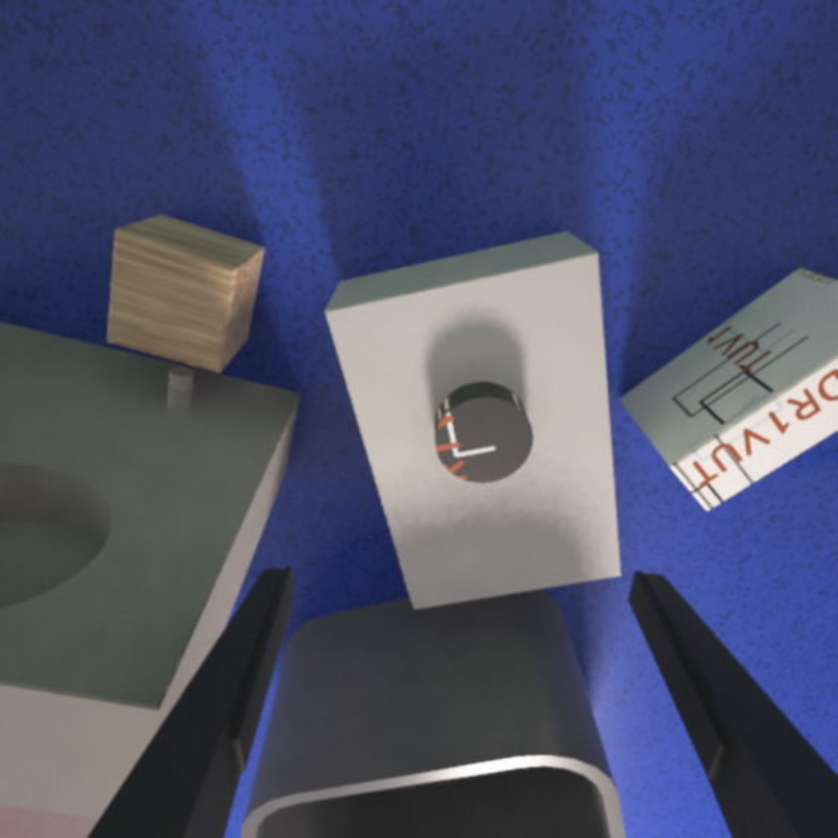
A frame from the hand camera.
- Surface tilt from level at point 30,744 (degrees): 0
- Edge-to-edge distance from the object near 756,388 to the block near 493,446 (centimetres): 1.5
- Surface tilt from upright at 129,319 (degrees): 90
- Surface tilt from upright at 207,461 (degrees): 0
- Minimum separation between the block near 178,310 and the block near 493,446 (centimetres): 2.9
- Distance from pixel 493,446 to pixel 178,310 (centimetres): 11.0
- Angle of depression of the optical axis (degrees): 63
